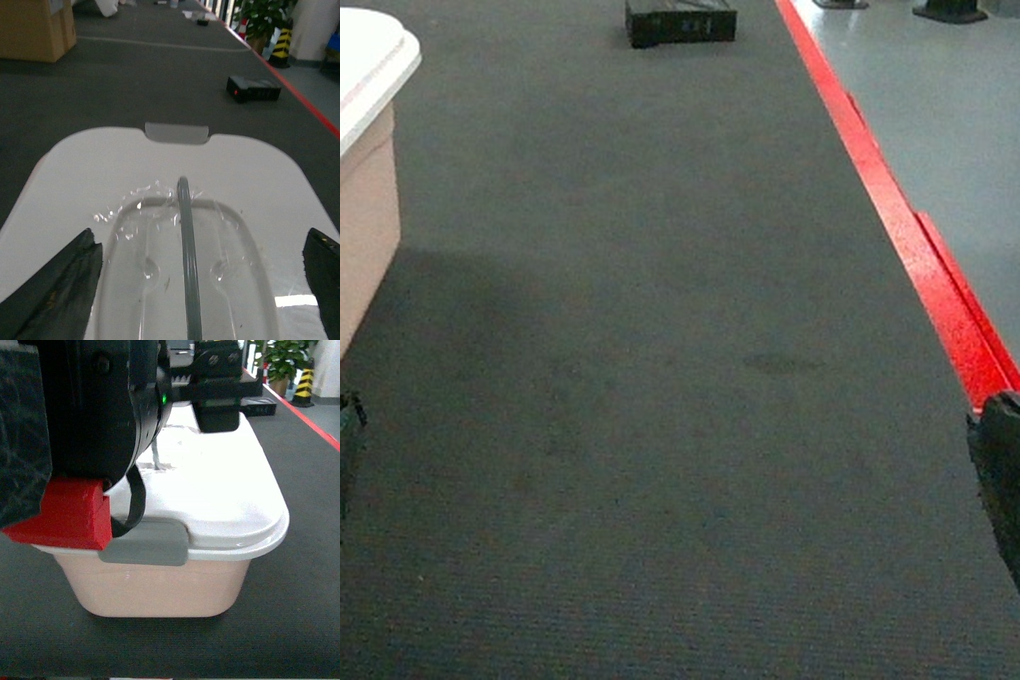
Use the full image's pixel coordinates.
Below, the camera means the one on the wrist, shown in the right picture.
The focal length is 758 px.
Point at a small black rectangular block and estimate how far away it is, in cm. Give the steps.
Pixel: (681, 22)
Opposite edges: (624, 22), (737, 22)
Span in pixels = 737 − 624 = 113 px
True span ≈ 14.8 cm
Depth = focal length × true span / span in pixels = 758 × 14.8 / 113 = 99.3 cm
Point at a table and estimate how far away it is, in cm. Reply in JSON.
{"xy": [639, 265], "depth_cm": 52.8}
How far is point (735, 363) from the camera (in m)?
0.438
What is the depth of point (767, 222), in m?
0.584
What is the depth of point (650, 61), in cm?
91.3
